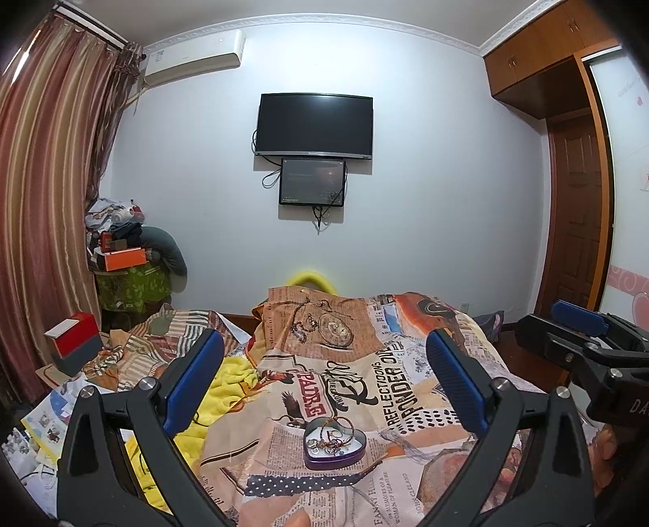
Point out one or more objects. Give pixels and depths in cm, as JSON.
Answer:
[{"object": "newspaper-print patchwork bedspread", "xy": [406, 389], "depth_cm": 46.1}, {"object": "purple heart-shaped metal tin", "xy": [335, 444], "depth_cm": 31.0}]

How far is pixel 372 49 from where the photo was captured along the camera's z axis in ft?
4.326

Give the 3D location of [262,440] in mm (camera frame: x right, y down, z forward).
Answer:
(-101, 290, 317)

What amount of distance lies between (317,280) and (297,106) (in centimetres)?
114.9

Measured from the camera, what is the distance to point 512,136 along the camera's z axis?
57.60 inches

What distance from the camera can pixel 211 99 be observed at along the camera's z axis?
1384mm

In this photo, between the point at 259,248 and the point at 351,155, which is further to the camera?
the point at 259,248

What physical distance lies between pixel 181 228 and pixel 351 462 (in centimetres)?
175.2

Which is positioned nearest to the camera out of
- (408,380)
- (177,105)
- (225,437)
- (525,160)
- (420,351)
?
(225,437)

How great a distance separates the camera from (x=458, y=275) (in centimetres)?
170.1

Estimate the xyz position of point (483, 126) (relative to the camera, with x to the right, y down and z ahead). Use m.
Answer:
(1.245, -1.064, 1.452)

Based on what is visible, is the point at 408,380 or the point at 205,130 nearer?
the point at 408,380

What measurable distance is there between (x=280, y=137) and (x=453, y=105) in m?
1.304

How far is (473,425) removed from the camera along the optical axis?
2.48 inches

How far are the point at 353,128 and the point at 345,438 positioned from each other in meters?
1.558

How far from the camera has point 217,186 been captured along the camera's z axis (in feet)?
4.987

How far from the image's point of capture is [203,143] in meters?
1.453

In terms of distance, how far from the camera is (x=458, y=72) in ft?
4.422
